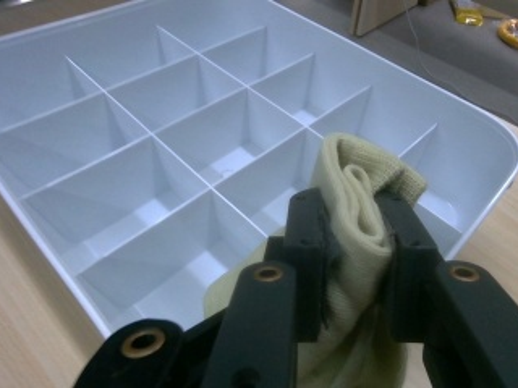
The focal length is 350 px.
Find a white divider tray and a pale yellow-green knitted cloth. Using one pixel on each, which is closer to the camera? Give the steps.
White divider tray: pixel (156, 107), depth ~ 28.4 cm
Pale yellow-green knitted cloth: pixel (353, 358), depth ~ 8.8 cm
Compare the depths: 8.8 < 28.4
Answer: pale yellow-green knitted cloth
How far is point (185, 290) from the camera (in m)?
0.219
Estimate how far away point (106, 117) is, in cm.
25.8
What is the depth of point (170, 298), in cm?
21.5
